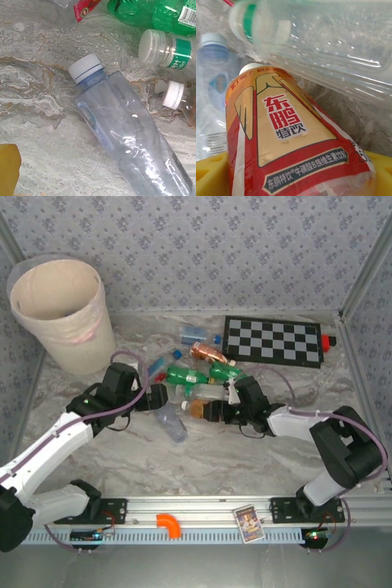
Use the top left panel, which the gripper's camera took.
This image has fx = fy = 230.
How big is the white cap near (x=86, y=68) along its longest side? I need it in centimeters. No need to be exact.
Answer:
3 cm
Planning a pinch grasp: is the white cap near (x=86, y=68) narrower than the 3 cm finger gap?
Answer:
yes
Which is nearer to us in this shot, the green label near (x=180, y=53) or the white cap near (x=86, y=68)?
Answer:
the white cap
Find the real distance, not the image one, between the white cap near (x=86, y=68) and the green label near (x=180, y=53). I need it in centimeters. No need to be exact.
Answer:
10 cm
